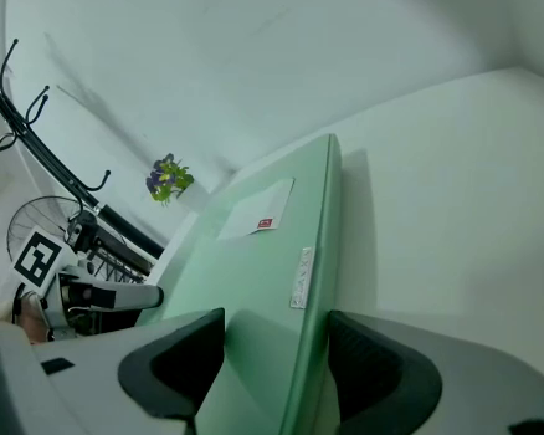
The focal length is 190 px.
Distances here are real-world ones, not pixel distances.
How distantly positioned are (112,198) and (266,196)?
3.928ft

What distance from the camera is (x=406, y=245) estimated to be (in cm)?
10.8

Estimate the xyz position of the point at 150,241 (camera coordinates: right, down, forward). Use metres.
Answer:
(-0.419, 0.082, 0.585)

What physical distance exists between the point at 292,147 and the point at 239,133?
0.133 meters

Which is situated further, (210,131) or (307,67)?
(210,131)

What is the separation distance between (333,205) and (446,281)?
0.082m

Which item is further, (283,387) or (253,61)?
(253,61)

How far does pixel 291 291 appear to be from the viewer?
94 millimetres

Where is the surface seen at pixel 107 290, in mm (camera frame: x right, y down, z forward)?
(-157, 68, 139)

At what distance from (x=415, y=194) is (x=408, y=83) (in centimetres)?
24.1

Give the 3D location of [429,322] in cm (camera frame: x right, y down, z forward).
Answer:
(8.3, 5.5, 7.3)

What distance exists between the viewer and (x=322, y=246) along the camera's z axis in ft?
0.329

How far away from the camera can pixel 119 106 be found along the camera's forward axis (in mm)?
418

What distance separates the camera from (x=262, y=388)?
6.6 cm

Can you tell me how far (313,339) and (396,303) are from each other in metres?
0.056

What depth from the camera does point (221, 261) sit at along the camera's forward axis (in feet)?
0.429

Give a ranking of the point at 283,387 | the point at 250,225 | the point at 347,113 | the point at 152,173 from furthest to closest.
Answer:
1. the point at 152,173
2. the point at 347,113
3. the point at 250,225
4. the point at 283,387

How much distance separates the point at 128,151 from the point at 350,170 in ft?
2.352

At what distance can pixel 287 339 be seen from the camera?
7.7 centimetres

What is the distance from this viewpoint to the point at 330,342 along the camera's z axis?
7.8 centimetres

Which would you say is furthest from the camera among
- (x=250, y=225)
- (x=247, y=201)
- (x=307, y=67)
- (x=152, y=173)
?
(x=152, y=173)

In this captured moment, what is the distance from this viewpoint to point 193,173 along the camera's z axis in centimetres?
54.9

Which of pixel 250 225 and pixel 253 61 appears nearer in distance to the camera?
pixel 250 225
